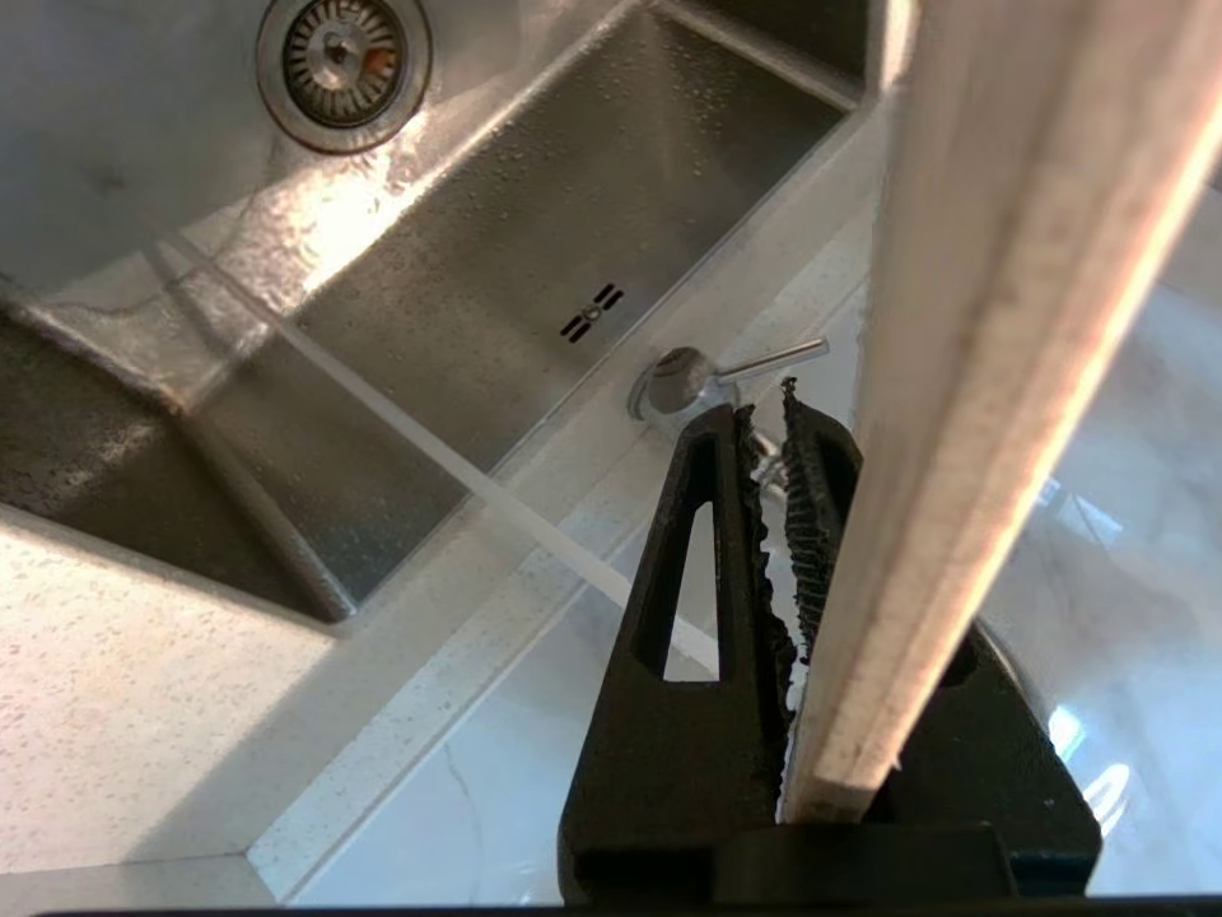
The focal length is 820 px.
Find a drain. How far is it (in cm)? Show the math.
Pixel: (340, 46)
Endpoints: (259, 76), (427, 76)
Apparent size = 427 − 259 = 168 px
Physical size ≈ 10.8 cm
Distance from the camera = focal length × physical size ÷ apparent size = 820 × 10.8 ÷ 168 = 52.7 cm
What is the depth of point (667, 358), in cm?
55.0
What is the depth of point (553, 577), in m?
0.58
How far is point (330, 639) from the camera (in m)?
0.47
